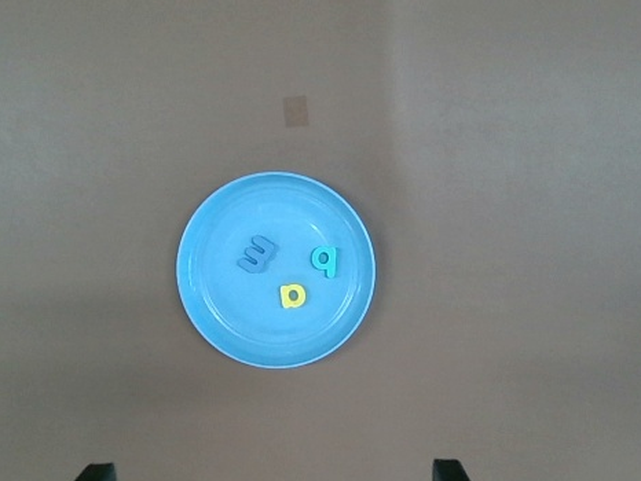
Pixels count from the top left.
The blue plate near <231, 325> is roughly 199 mm across.
